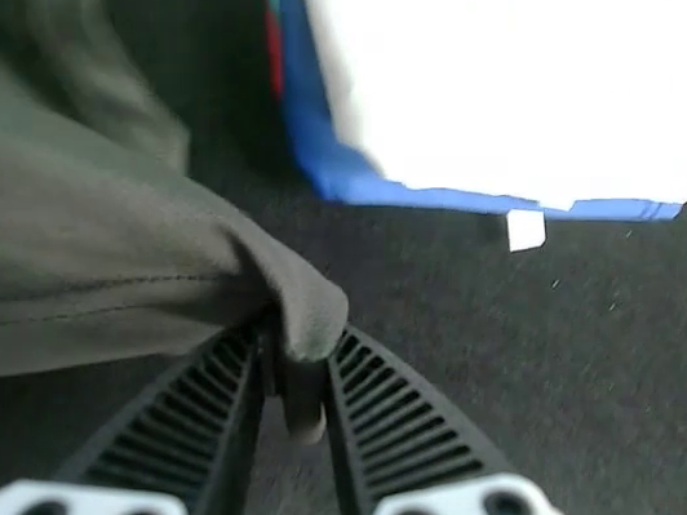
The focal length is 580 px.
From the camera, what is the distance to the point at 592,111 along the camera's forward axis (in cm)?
21.0

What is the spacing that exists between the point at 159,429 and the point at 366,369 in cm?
3.8

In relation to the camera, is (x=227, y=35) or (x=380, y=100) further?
(x=227, y=35)

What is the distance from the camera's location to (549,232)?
278 millimetres

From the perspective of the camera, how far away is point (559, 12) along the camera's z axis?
20.5 centimetres

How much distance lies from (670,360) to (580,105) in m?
0.143

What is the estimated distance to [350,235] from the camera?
0.803ft

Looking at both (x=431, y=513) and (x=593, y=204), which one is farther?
(x=593, y=204)

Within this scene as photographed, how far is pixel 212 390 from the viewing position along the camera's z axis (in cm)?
10.4

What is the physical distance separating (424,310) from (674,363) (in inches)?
5.05

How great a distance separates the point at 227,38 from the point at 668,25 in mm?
171

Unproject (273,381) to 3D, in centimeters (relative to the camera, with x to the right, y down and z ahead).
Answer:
(-1.5, 2.6, 12.4)

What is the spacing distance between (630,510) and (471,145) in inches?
6.80

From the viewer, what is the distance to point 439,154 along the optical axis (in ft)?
0.618

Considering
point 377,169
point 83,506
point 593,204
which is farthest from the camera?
point 593,204

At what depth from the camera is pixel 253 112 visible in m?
0.244

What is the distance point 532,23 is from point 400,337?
0.414 ft

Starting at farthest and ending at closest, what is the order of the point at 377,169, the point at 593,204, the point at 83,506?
the point at 593,204 > the point at 377,169 > the point at 83,506

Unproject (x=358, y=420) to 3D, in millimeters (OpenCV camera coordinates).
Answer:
(2, 27, 98)

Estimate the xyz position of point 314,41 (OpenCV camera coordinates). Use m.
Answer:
(-0.010, -0.073, 0.195)

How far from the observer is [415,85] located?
0.614ft

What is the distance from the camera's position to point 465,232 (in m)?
0.263

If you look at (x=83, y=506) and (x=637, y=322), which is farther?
(x=637, y=322)
